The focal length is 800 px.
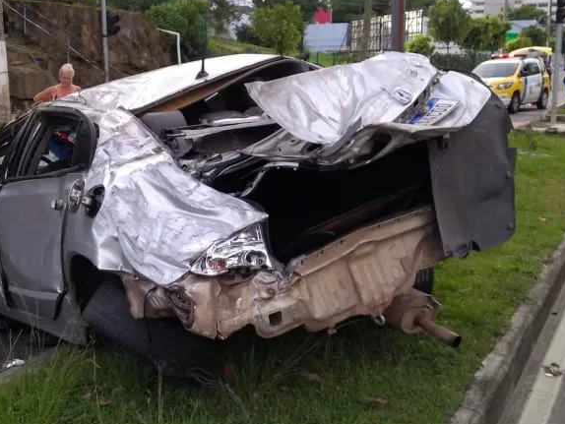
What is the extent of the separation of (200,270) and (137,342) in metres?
0.69

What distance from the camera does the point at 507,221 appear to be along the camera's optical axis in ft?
14.7

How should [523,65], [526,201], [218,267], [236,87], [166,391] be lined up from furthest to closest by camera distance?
1. [523,65]
2. [526,201]
3. [236,87]
4. [166,391]
5. [218,267]

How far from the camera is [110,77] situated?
1164 inches

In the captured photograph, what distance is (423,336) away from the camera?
497 centimetres

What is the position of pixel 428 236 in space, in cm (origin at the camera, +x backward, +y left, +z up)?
(-428, -76, -13)

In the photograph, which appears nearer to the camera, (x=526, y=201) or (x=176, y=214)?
(x=176, y=214)

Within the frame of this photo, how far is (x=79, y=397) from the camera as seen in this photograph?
12.8ft

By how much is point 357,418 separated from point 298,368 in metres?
0.58

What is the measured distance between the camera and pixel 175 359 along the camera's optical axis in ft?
12.5

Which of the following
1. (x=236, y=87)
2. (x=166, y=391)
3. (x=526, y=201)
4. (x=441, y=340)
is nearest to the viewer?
(x=166, y=391)

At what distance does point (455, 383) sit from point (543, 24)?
82.6m

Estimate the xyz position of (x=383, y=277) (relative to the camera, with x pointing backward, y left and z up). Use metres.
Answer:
(-4.03, -0.50, -0.33)

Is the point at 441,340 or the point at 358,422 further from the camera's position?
the point at 441,340

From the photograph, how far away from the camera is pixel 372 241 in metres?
3.98

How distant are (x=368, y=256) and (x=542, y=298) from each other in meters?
2.58

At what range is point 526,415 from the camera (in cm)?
452

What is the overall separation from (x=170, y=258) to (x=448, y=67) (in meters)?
2.40

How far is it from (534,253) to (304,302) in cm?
414

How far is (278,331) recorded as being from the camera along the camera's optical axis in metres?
3.53

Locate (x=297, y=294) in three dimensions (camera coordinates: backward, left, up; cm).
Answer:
(-357, -7, -37)

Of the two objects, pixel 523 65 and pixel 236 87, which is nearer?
pixel 236 87

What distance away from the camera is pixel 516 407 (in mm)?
4621
